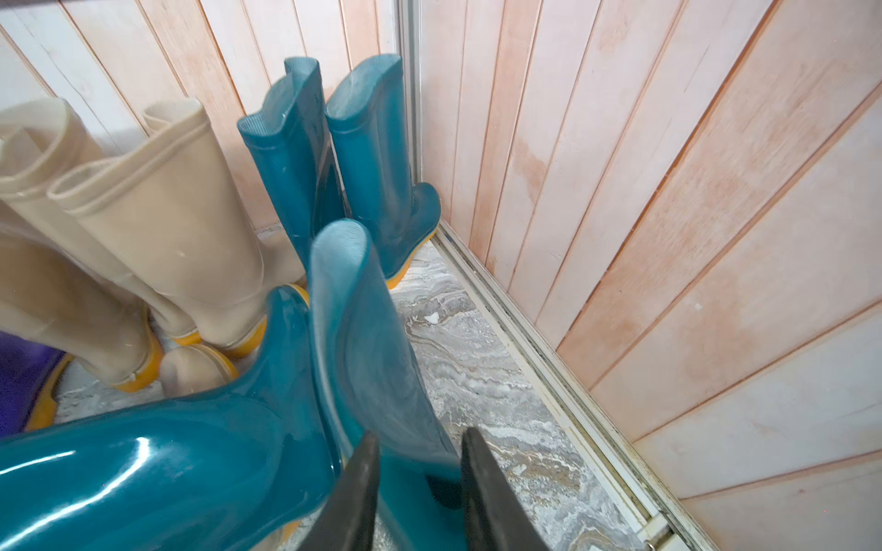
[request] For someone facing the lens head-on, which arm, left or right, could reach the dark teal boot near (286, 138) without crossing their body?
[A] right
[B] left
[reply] [A] right
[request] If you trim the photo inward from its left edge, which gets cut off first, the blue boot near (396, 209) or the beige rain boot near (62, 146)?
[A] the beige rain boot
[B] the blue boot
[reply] [A] the beige rain boot
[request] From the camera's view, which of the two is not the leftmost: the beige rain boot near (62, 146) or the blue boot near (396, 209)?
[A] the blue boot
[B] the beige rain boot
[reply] [A] the blue boot
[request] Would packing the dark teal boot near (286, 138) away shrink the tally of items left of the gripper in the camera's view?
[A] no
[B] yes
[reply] [B] yes
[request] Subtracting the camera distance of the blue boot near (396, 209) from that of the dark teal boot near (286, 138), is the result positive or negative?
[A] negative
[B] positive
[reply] [A] negative
